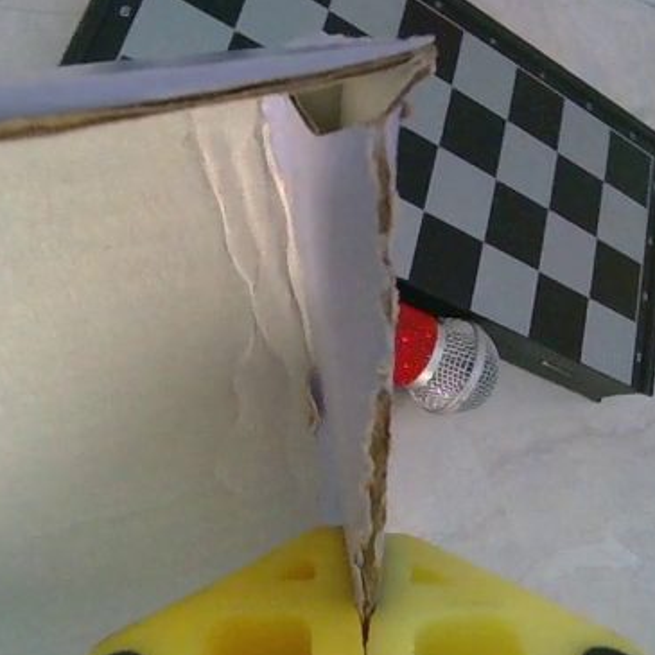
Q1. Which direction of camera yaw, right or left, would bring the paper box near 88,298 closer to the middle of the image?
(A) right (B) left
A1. B

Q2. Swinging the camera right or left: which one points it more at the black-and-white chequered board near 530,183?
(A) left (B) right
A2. B

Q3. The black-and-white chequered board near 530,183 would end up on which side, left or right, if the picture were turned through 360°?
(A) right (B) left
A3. A

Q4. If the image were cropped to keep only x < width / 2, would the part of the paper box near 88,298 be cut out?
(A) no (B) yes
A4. A

